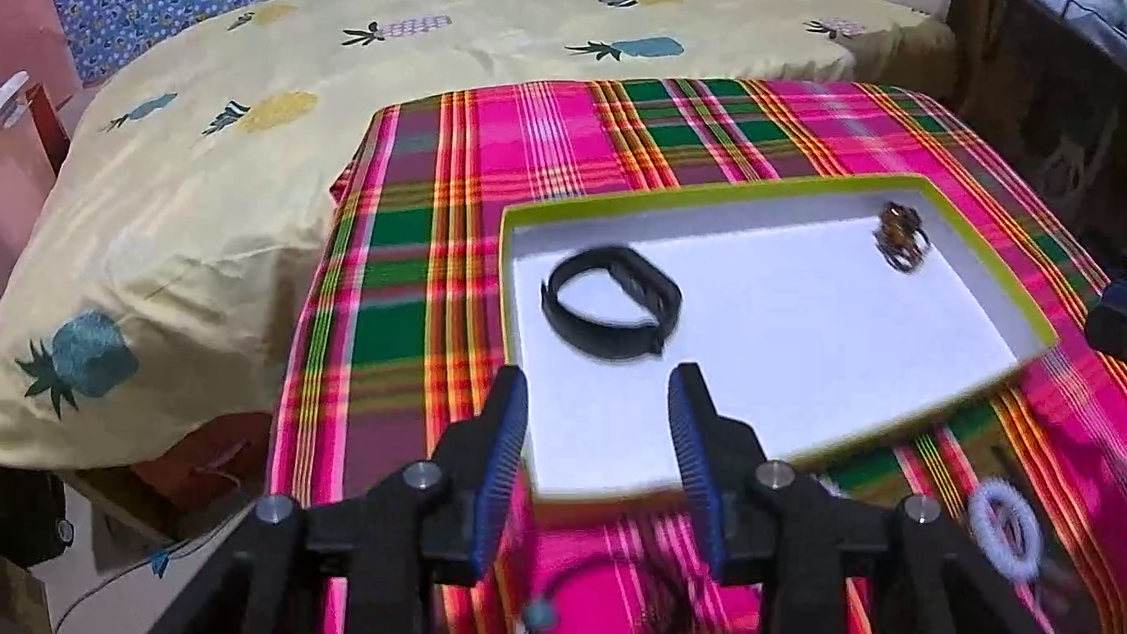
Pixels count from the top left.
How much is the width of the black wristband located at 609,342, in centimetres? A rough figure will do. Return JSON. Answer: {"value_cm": 6}
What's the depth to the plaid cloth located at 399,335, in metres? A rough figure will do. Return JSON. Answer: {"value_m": 0.23}
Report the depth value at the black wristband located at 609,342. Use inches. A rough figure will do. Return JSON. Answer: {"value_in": 9}
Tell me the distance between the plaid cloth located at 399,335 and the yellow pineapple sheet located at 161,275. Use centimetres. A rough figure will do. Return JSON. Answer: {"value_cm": 33}
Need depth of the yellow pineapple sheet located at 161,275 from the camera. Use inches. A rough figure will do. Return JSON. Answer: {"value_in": 13}
